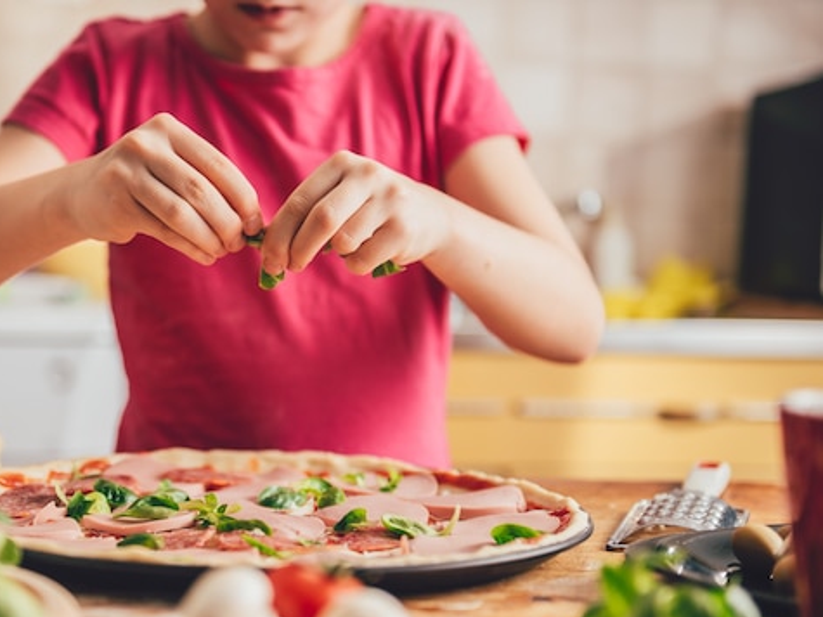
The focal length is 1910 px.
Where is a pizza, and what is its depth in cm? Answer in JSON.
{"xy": [269, 510], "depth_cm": 97.0}
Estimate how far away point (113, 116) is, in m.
1.28
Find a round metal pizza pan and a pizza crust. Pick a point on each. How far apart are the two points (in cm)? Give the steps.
Round metal pizza pan: pixel (369, 574), depth ≈ 83.1 cm
Pizza crust: pixel (274, 463), depth ≈ 113.5 cm
Offset in the image plane ≈ 5.3 cm
Depth offset = 113.5 − 83.1 = 30.4 cm
Straight-line distance = √(offset in the image plane² + depth offset²) = √(5.3² + 30.4²) = 30.9 cm
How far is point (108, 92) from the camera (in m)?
1.28
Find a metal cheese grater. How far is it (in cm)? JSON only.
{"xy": [683, 506], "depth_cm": 102.0}
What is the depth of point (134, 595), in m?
0.86
